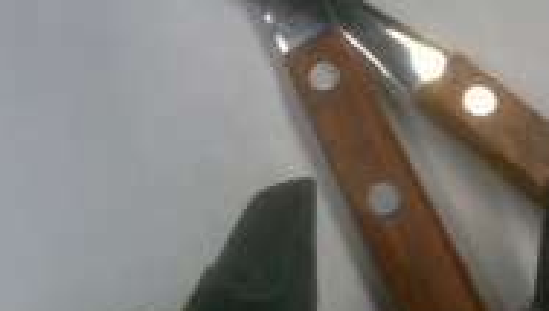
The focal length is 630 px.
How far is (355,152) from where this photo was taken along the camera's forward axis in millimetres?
118

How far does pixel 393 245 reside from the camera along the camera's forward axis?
10.9 centimetres

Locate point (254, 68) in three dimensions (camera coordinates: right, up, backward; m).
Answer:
(-0.004, 0.019, -0.140)

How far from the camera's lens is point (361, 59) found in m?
0.13

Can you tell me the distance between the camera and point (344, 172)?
0.12 metres

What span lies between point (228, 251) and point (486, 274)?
0.06 metres

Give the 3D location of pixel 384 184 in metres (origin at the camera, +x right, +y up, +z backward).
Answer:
(0.020, -0.005, -0.113)

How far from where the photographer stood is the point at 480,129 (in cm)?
11.4

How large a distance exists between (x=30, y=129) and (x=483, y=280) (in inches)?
3.91

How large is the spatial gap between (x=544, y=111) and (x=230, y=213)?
0.07 meters

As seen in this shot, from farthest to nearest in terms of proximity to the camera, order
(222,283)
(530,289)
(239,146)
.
1. (239,146)
2. (530,289)
3. (222,283)

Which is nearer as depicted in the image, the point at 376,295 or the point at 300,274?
the point at 300,274

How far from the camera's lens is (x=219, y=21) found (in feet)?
0.48

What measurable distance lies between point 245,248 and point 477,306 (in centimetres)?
4.7

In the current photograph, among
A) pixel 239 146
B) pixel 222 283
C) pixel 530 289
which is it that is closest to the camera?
pixel 222 283

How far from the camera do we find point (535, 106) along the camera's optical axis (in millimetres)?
126

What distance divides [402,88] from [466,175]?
0.02m

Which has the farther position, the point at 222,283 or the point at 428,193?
the point at 428,193

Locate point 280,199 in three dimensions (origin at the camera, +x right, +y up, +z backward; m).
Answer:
(0.001, -0.006, -0.093)

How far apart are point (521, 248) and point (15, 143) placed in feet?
0.35

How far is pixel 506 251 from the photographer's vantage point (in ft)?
0.38

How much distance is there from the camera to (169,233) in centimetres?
13.0
